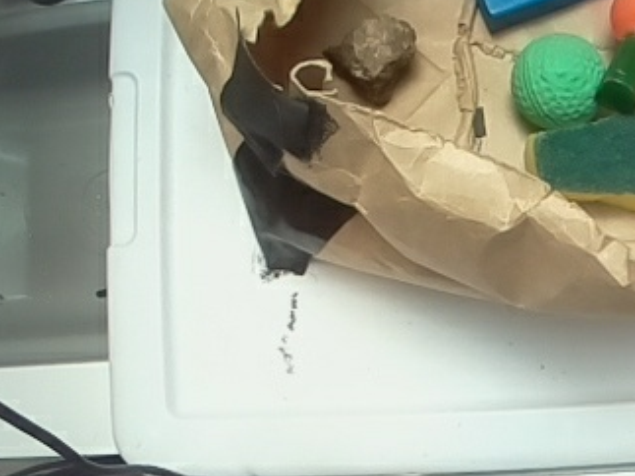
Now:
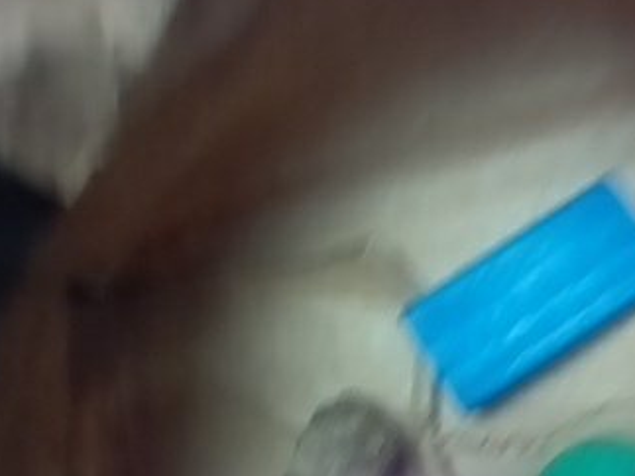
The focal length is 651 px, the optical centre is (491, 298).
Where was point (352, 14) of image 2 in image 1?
out of view
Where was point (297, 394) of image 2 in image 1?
[394, 5]
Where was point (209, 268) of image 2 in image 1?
out of view
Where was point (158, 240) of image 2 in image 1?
out of view
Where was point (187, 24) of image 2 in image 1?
out of view
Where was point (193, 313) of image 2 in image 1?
out of view
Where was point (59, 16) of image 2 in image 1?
out of view
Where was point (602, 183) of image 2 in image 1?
out of view
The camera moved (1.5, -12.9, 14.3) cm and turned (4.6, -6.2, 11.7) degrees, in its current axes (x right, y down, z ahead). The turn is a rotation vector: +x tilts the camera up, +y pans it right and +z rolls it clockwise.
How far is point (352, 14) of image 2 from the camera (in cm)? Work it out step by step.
Match in image 1: out of view, so can't triangulate
Estimated depth ≈ 12.7 cm
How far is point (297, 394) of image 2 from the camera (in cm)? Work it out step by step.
Match in image 1: (394, 5)
Lens distortion: small
Without the rotation = (394, 5) rotated by (-4.6, 6.2, -11.7) degrees = (417, 86)
Shift in y = 86 − 394 = -308 px
Pixels from centre = 86 − 298 = -212 px
Depth = (focal length × move down − pixels from centre × move ahead) ÷ shift = (651 × (-12.9) − (-212) × 14.3) ÷ (-308) = (-8397.9 − (-3031.6)) ÷ (-308) = -5366.3 ÷ (-308) = 17.4 cm
